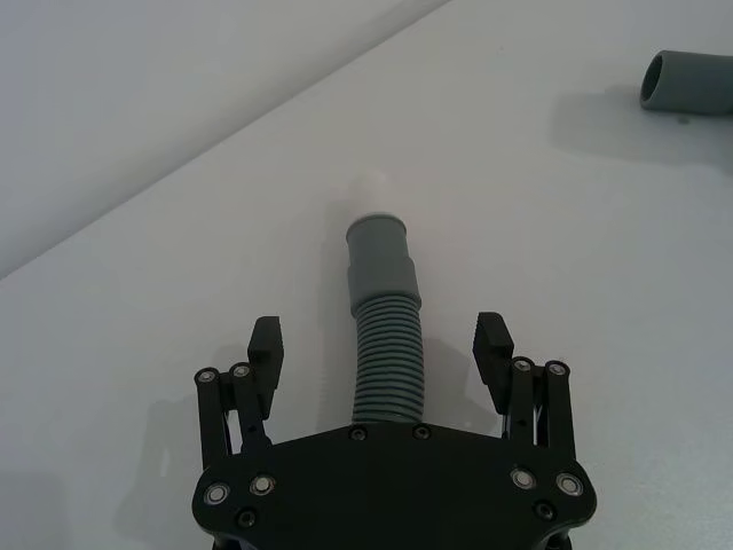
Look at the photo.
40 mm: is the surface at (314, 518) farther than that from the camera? yep
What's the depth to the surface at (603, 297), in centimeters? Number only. 21.4
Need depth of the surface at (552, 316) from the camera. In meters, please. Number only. 0.206
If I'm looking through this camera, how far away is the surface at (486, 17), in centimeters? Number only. 35.1
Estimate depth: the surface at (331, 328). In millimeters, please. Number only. 203
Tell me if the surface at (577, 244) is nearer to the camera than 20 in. yep
